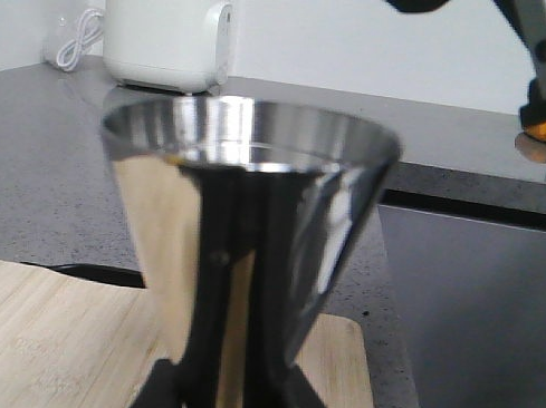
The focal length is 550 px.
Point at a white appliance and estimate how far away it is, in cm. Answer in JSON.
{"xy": [170, 41], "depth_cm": 89.2}
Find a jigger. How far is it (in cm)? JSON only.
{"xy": [250, 200], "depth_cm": 6.8}
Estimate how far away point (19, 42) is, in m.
1.00
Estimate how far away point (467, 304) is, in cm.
75.3
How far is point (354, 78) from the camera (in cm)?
119.5
